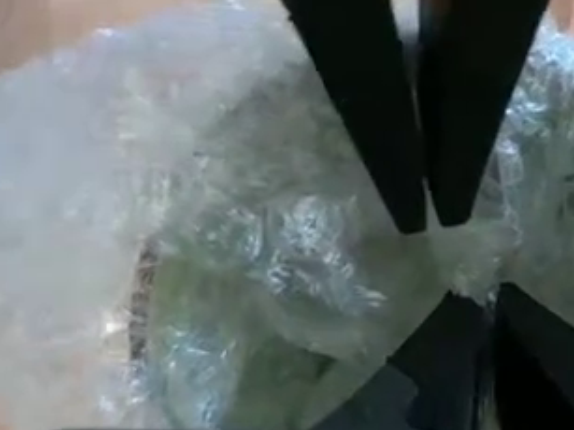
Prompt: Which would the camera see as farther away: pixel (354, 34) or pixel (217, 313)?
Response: Pixel (217, 313).

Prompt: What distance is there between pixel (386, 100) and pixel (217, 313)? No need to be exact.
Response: 6cm.

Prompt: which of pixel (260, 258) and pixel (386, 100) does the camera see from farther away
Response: Pixel (260, 258).

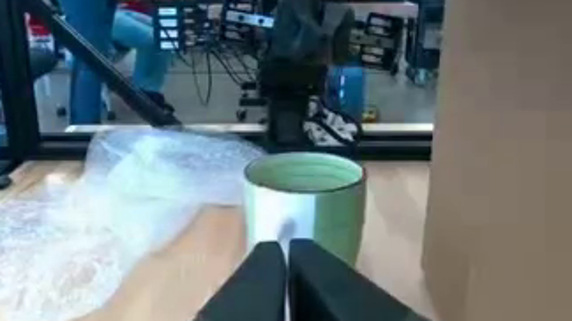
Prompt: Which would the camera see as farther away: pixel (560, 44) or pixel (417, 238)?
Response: Pixel (417, 238).

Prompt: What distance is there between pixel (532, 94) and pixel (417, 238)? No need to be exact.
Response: 28cm.

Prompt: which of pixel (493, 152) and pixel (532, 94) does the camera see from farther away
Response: Pixel (493, 152).

